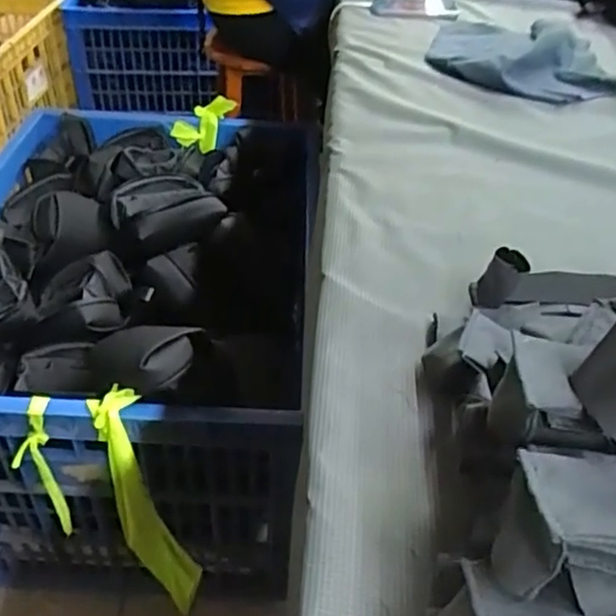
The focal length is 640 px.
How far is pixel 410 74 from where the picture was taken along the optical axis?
0.88 m

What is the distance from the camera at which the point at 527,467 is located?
28.7cm

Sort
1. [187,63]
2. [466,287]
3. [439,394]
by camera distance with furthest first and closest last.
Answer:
1. [187,63]
2. [466,287]
3. [439,394]

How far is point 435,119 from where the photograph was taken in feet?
2.55

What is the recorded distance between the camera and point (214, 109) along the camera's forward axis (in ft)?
4.82

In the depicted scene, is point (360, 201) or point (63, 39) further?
point (63, 39)

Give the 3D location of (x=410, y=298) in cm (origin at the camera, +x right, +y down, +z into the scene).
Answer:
(8.2, -0.8, 51.5)

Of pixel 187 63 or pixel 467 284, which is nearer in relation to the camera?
pixel 467 284

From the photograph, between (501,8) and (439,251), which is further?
(501,8)

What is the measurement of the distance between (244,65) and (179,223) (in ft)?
2.26

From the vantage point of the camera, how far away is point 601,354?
11.89 inches

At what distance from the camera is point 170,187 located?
1120 millimetres

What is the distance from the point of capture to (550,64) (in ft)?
2.90

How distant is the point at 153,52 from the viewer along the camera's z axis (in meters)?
2.38

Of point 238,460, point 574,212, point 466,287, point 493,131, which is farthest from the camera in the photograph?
point 238,460

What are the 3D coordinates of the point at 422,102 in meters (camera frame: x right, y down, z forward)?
(0.146, -0.263, 0.811)

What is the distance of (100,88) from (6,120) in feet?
1.71

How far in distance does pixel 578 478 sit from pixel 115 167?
41.65 inches

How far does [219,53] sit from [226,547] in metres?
1.15

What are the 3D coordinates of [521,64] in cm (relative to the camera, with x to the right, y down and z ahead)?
(28.9, -32.9, 86.2)

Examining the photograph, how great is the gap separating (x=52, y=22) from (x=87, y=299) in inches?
75.79

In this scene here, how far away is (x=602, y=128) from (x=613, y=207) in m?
0.20

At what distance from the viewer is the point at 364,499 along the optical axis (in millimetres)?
385
